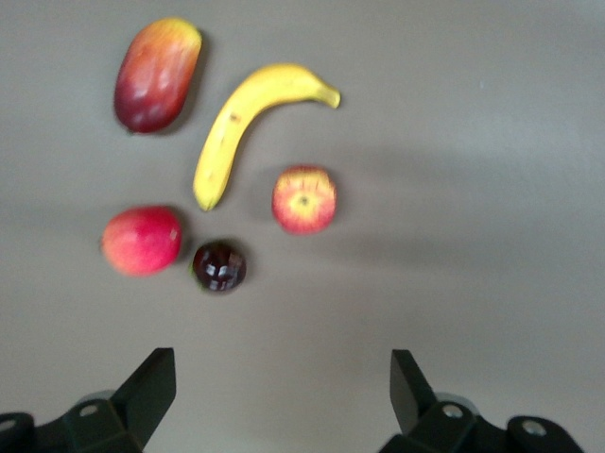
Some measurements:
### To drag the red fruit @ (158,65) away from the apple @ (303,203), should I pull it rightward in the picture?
no

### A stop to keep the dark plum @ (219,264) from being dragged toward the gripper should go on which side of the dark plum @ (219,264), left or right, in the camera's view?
right

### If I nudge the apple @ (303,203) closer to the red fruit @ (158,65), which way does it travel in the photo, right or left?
left

